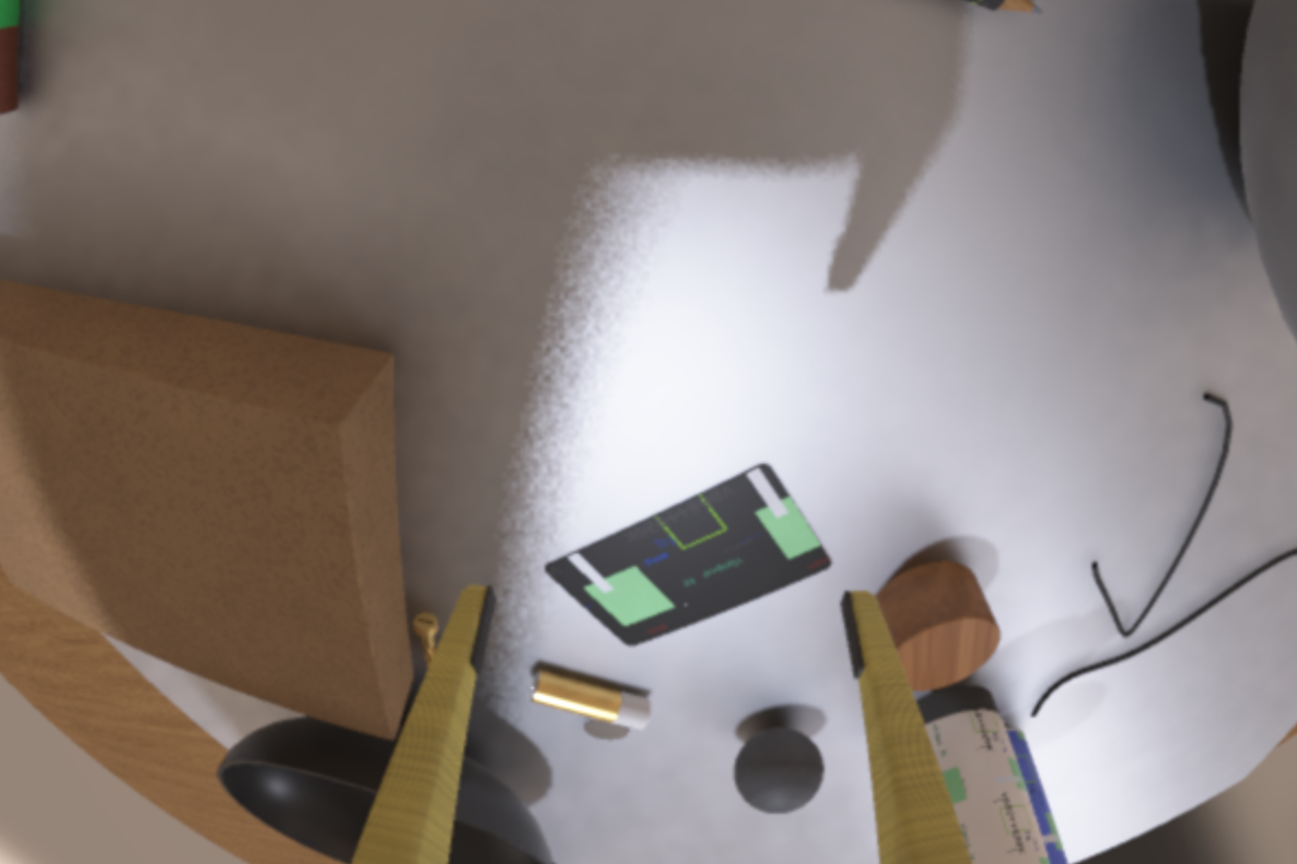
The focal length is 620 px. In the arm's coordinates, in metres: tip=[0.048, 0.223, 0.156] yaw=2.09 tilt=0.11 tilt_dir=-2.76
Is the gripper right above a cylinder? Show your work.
Cylinder: at (939, 624)
Spot straight below the gripper: (667, 413)
Offset right in the image ≈ 0.090 m
Offset up in the image ≈ -0.065 m
Image right, in the arm's axes = (cos(yaw), sin(yaw)) = (cos(2.09), sin(2.09)) = (-0.496, 0.868)
Image up, in the arm's axes = (-sin(yaw), cos(yaw)) = (-0.868, -0.496)
Move = offset right × image right + offset up × image up = 0.090 × (-0.496, 0.868) + (-0.065) × (-0.868, -0.496) = (0.012, 0.110) m
Goal = tip + move = (0.048, 0.223) + (0.012, 0.110) = (0.060, 0.333) m
Distance to move = √(0.012² + 0.110²) = 0.111 m
Lined up (within 0.02 m)? 0.111 ≥ 0.02, so no
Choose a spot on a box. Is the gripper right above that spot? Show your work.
Box: at (193, 491)
Spot straight below the gripper: (667, 413)
Offset right in the image ≈ -0.139 m
Offset up in the image ≈ -0.005 m
Image right, in the arm's axes = (cos(yaw), sin(yaw)) = (cos(2.09), sin(2.09)) = (-0.496, 0.868)
Image up, in the arm's axes = (-sin(yaw), cos(yaw)) = (-0.868, -0.496)
Move = offset right × image right + offset up × image up = -0.139 × (-0.496, 0.868) + (-0.005) × (-0.868, -0.496) = (0.073, -0.118) m
Goal = tip + move = (0.048, 0.223) + (0.073, -0.118) = (0.121, 0.105) m
Distance to move = √(0.073² + (-0.118)²) = 0.139 m
Lined up (within 0.02 m)? 0.139 ≥ 0.02, so no
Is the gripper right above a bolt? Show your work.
Bolt: at (427, 626)
Spot straight below the gripper: (667, 413)
Offset right in the image ≈ -0.091 m
Offset up in the image ≈ -0.093 m
Image right, in the arm's axes = (cos(yaw), sin(yaw)) = (cos(2.09), sin(2.09)) = (-0.496, 0.868)
Image up, in the arm's axes = (-sin(yaw), cos(yaw)) = (-0.868, -0.496)
Move = offset right × image right + offset up × image up = -0.091 × (-0.496, 0.868) + (-0.093) × (-0.868, -0.496) = (0.126, -0.033) m
Goal = tip + move = (0.048, 0.223) + (0.126, -0.033) = (0.174, 0.190) m
Distance to move = √(0.126² + (-0.033)²) = 0.130 m
Lined up (within 0.02 m)? 0.130 ≥ 0.02, so no
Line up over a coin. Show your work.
Coin: at (604, 729)
Spot straight below the gripper: (667, 413)
Offset right in the image ≈ -0.028 m
Offset up in the image ≈ -0.175 m
Image right, in the arm's axes = (cos(yaw), sin(yaw)) = (cos(2.09), sin(2.09)) = (-0.496, 0.868)
Image up, in the arm's axes = (-sin(yaw), cos(yaw)) = (-0.868, -0.496)
Move = offset right × image right + offset up × image up = -0.028 × (-0.496, 0.868) + (-0.175) × (-0.868, -0.496) = (0.166, 0.062) m
Goal = tip + move = (0.048, 0.223) + (0.166, 0.062) = (0.214, 0.285) m
Distance to move = √(0.166² + 0.062²) = 0.177 m
Lined up before the move (within 0.02 m)? 0.177 ≥ 0.02, so no
